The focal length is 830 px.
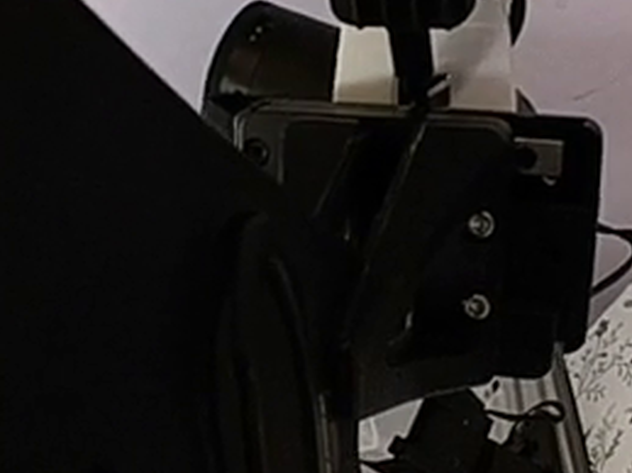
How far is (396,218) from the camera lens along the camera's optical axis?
16.8cm

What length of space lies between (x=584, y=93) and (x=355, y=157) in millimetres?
565

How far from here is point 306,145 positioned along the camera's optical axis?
0.641ft

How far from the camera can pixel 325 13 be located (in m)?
0.699

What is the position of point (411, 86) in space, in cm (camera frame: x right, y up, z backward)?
(2.5, 3.9, -21.3)

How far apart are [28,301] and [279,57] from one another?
0.241 m

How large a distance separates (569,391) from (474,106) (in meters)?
0.536

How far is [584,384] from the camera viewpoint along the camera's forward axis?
0.679m

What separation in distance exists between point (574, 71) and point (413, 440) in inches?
13.85

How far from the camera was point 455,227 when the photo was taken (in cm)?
17.9

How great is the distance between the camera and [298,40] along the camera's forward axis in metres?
0.297

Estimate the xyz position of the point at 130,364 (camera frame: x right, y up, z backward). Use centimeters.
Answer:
(-1.8, -1.2, -7.7)

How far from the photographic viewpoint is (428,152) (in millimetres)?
182

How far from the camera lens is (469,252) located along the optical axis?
19.9 cm

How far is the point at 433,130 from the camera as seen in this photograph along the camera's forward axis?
0.612 feet

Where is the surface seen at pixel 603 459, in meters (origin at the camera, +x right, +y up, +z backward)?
(0.214, -0.172, -0.590)
